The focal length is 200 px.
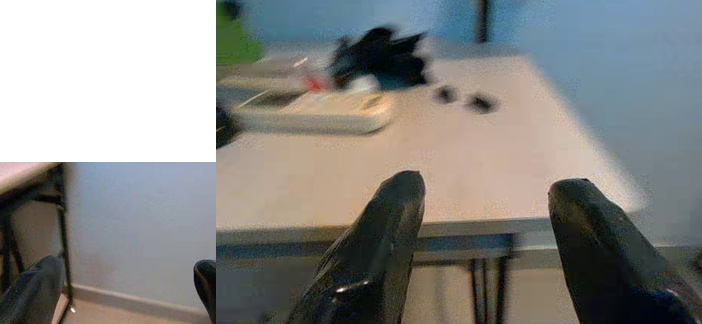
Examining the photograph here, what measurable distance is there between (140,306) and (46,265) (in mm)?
886

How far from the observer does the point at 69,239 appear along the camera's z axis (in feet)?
2.576

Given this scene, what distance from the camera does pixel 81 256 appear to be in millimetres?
827

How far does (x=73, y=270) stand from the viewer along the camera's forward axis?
88.8cm

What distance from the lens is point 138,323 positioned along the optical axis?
886 millimetres

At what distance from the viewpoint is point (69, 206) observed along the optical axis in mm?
698

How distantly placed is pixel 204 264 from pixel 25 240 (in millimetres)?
877

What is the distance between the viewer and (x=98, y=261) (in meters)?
0.822

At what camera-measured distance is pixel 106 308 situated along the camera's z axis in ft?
3.116

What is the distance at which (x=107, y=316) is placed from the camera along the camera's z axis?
36.00 inches

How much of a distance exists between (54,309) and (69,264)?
0.791m

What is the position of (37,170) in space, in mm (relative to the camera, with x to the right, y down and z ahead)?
(-145, -151, 416)

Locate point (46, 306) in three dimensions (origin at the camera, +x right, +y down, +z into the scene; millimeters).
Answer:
(-24, 25, 76)

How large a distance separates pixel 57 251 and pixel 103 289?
0.273 m

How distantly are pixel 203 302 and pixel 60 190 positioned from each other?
1.911 feet

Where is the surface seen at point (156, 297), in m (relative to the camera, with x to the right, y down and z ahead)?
(0.213, 0.237, 0.850)

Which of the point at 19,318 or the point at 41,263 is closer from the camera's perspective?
the point at 19,318

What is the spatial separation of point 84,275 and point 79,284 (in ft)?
0.232

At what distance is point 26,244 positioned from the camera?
882 millimetres
